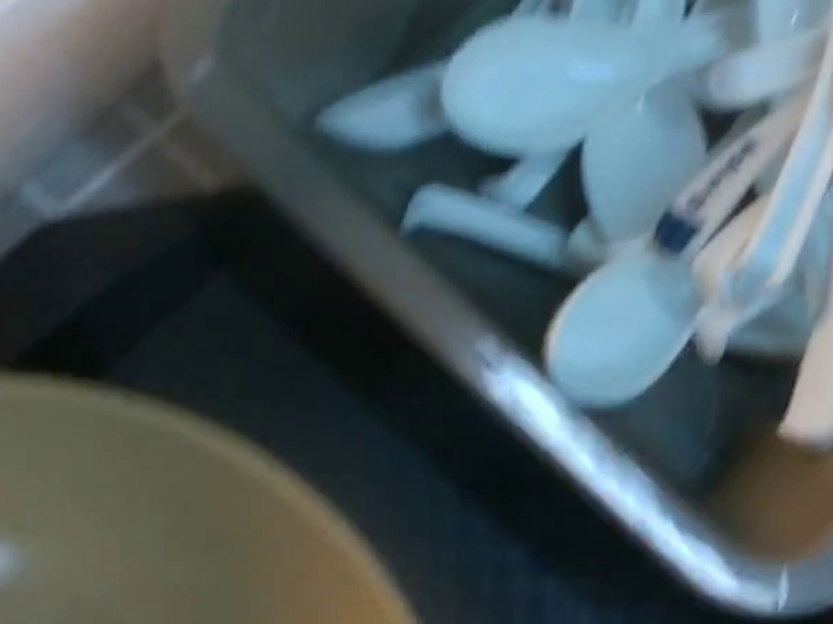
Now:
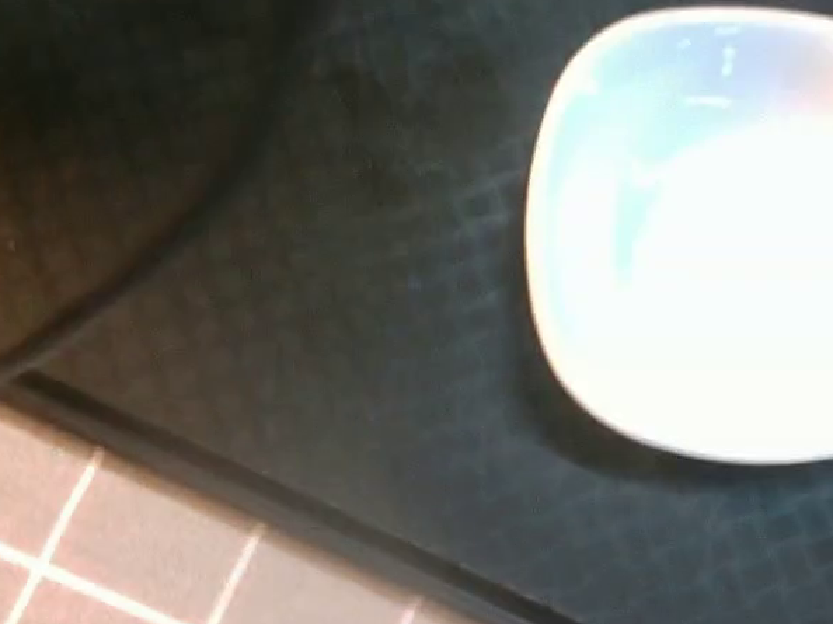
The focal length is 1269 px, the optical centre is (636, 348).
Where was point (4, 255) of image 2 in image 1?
out of view
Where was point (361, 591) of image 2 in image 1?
out of view
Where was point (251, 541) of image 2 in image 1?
out of view
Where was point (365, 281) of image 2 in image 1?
out of view
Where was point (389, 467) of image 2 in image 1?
out of view
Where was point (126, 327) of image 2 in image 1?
out of view
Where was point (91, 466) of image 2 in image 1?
out of view
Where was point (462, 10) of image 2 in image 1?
out of view
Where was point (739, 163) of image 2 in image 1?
out of view
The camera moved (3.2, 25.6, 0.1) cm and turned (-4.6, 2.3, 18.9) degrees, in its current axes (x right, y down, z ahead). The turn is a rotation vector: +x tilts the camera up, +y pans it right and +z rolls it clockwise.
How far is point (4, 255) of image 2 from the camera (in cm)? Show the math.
Match in image 1: out of view, so can't triangulate
Estimated depth: about 35.5 cm
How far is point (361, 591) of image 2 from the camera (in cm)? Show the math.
Match in image 1: out of view, so can't triangulate
Estimated depth: about 35.7 cm
